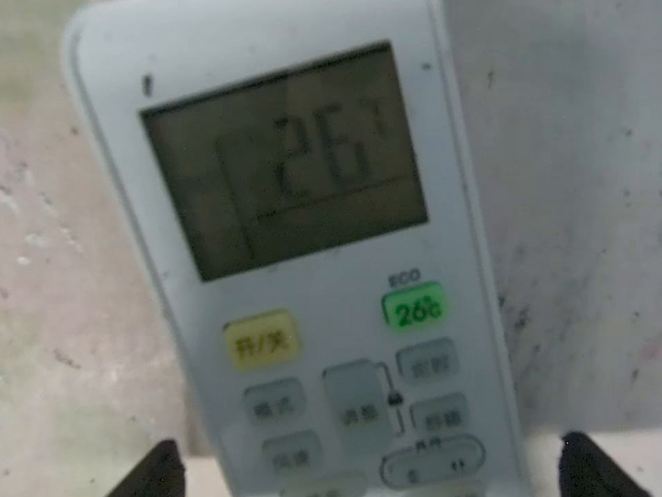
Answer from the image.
What's the lateral misalignment of the white remote control relative to the jaws? No need to be exact. -> left: 13 millimetres
Which vertical adjustment, up or down in the camera picture, aims the jaws straight at the white remote control? -> up
Along the approach direction, how far must the gripper still advance to reach the white remote control? No need to be exact. -> 5 millimetres
